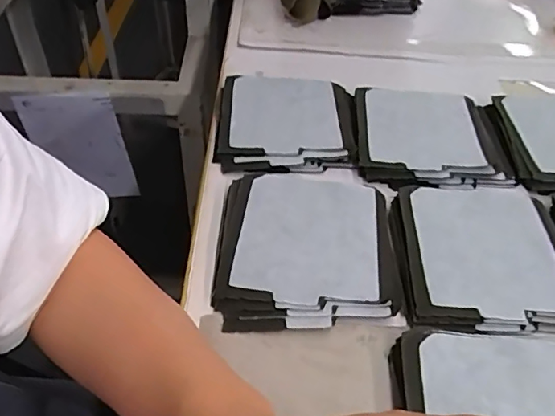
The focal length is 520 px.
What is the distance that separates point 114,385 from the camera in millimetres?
300

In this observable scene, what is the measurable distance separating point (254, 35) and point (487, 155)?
330 mm

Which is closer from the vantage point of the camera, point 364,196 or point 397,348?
point 397,348

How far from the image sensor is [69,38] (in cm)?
94.5

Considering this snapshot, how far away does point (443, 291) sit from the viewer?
0.37m

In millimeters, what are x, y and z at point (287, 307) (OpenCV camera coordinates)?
(7, 70, 361)

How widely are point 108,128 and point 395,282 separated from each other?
0.56 m

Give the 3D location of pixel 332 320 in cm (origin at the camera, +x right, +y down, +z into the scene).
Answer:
(3.8, 7.8, 35.7)

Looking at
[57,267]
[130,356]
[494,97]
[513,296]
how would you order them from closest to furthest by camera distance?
[130,356] → [57,267] → [513,296] → [494,97]

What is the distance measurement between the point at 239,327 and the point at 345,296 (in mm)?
78

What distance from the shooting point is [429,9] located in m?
0.72

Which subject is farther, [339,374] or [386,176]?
[386,176]

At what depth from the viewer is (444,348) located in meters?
0.34

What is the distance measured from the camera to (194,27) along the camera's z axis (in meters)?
0.86

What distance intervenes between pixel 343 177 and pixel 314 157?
3.3cm

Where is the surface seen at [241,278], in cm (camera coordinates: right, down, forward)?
(-2.6, 5.1, 37.4)

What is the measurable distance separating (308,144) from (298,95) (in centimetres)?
7.7

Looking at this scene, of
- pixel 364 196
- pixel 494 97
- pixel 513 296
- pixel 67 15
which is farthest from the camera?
pixel 67 15

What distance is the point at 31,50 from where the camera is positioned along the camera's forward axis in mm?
1065

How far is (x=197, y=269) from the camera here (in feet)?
1.28

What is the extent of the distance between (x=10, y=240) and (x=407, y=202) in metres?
0.30

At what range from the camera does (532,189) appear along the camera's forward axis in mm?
471

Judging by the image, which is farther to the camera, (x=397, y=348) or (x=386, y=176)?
(x=386, y=176)
